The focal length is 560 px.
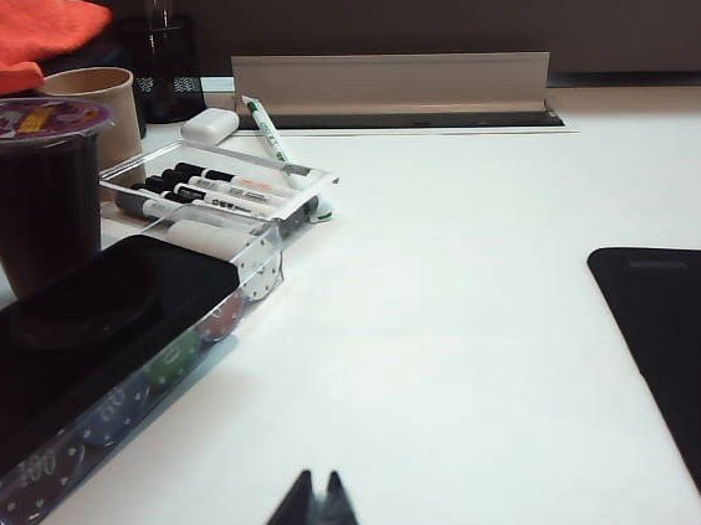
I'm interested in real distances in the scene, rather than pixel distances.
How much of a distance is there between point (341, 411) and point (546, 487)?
0.329ft

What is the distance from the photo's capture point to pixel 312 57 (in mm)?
650

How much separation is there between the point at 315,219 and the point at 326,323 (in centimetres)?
12.5

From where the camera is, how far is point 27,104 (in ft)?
1.095

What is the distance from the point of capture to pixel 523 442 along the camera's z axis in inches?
10.22

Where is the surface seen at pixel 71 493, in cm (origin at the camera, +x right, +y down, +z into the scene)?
(-12.0, 10.0, 24.8)

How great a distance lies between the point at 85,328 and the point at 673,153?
521 millimetres

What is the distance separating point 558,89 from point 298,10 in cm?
33.0

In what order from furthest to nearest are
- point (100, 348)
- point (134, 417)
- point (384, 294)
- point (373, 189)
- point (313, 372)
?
point (373, 189), point (384, 294), point (313, 372), point (134, 417), point (100, 348)

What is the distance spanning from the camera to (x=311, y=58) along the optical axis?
0.651 metres

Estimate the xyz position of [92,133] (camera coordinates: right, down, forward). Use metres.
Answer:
(-0.137, -0.069, 0.307)

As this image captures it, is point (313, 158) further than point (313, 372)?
Yes

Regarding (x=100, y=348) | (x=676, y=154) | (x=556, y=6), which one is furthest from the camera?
(x=556, y=6)

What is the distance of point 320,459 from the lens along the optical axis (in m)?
0.257

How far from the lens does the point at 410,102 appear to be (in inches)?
26.39

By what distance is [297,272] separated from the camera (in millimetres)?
385

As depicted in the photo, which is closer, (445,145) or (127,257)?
(127,257)

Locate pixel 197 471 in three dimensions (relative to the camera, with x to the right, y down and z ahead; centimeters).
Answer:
(-6.8, 9.3, 25.5)

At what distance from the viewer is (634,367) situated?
296 millimetres

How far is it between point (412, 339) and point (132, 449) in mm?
153

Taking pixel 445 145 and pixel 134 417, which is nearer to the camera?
pixel 134 417

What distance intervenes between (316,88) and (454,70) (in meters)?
0.161

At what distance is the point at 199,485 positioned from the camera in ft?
0.816
